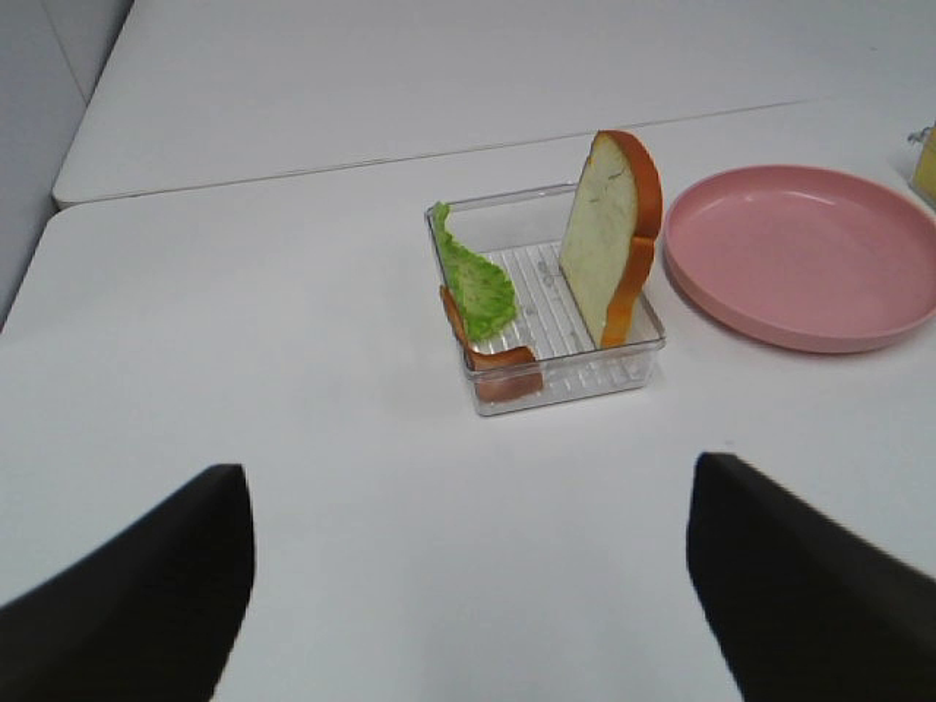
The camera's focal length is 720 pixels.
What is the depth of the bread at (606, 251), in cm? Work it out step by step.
Physical span ≈ 13.8 cm
Edge pixels: (586, 327), (637, 141)
Apparent span = √((637 − 586)² + (327 − 141)²) = 193 px
Distance = focal length × physical span / apparent span = 720 × 13.8 / 193 = 51.5 cm
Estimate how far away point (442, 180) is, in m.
0.698
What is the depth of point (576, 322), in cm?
54.7
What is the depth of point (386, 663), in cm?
37.4
